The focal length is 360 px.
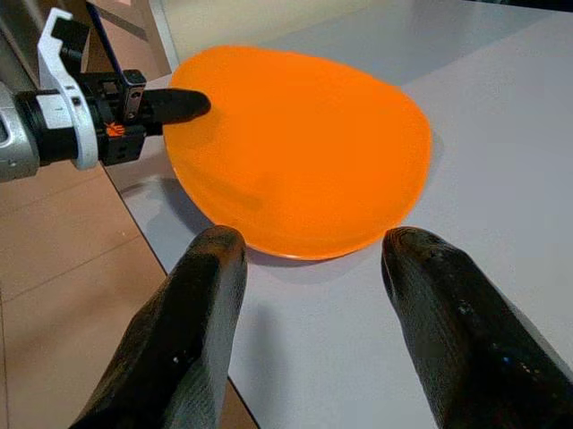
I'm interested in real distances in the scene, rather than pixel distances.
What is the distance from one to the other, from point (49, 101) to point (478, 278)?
249mm

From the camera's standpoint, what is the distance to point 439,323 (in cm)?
6.8

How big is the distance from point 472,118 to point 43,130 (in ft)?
1.127

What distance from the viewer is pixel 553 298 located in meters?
0.196

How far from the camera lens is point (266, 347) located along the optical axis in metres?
0.200

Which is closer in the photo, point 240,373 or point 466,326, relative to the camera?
point 466,326

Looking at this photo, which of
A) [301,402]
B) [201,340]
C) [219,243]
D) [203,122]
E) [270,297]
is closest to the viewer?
[201,340]

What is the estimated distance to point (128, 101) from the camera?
226mm

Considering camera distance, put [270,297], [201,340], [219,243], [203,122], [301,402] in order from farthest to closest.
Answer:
[203,122], [270,297], [301,402], [219,243], [201,340]

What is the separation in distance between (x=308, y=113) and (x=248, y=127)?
5.8 centimetres

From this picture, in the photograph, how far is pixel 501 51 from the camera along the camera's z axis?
0.454 m

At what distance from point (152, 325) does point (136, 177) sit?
30.1 centimetres

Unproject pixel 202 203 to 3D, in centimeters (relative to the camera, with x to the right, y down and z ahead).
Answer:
(-5.7, -0.5, 25.2)

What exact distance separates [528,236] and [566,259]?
0.92 inches

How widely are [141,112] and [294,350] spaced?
0.184 m

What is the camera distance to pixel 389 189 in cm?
27.8

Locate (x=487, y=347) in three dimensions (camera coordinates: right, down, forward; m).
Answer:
(0.032, 0.022, 0.057)

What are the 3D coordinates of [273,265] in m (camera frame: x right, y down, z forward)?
(-0.008, 0.037, 0.239)

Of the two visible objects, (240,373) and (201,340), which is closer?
(201,340)

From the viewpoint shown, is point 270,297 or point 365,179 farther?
point 365,179

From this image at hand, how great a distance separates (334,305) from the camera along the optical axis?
212mm

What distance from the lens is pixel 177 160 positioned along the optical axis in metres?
0.255

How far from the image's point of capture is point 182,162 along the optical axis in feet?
0.843
